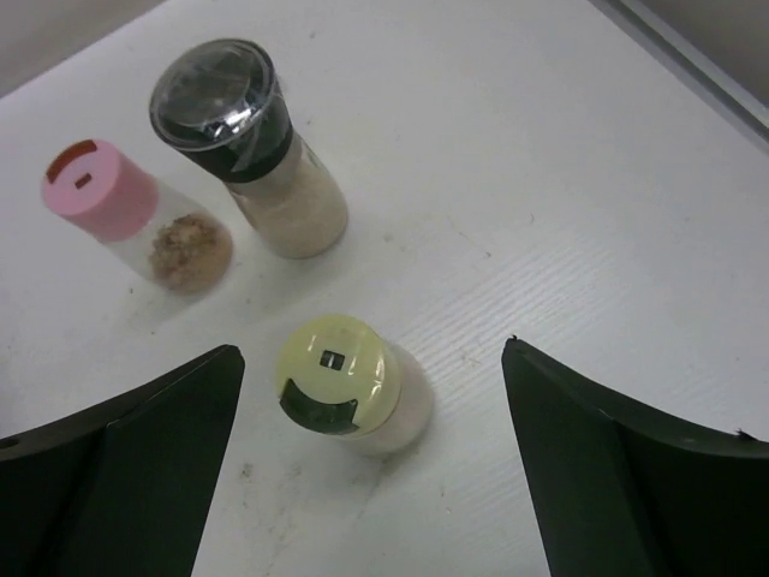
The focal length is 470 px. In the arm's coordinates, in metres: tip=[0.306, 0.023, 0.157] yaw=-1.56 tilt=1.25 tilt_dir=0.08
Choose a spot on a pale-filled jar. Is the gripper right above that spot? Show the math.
Pale-filled jar: pixel (358, 392)
Spot straight below the gripper: (398, 380)
Gap right in the image ≈ -0.014 m
Gap up in the image ≈ -0.006 m
Image right, in the arm's axes = (cos(yaw), sin(yaw)) = (cos(-1.56), sin(-1.56)) = (0.011, -1.000)
Image up, in the arm's axes = (-sin(yaw), cos(yaw)) = (1.000, 0.011)
Move = gap right * image right + gap up * image up = -0.014 * (0.011, -1.000) + (-0.006) * (1.000, 0.011) = (-0.006, 0.014) m
Goal = tip + move = (0.306, 0.023) + (-0.006, 0.014) = (0.300, 0.037) m
Length of the move = sqrt((-0.006)^2 + 0.014^2) = 0.015 m
Lined up (within 0.02 m)? 0.015 < 0.02, so yes
